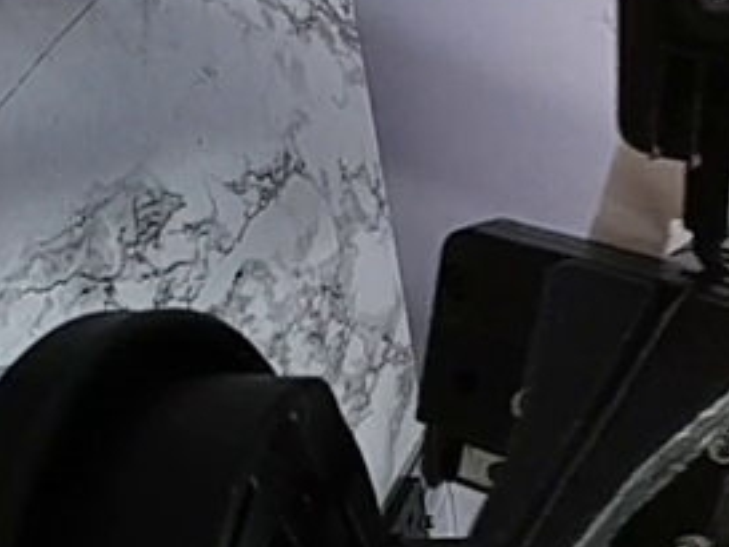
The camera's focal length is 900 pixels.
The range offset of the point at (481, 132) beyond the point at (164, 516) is 60 cm.
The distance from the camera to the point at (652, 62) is 15 cm.
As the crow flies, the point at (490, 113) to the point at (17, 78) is 47 cm.
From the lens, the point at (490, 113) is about 67 cm away.
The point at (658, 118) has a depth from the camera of 15 cm.
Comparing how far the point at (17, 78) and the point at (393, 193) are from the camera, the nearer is the point at (17, 78).
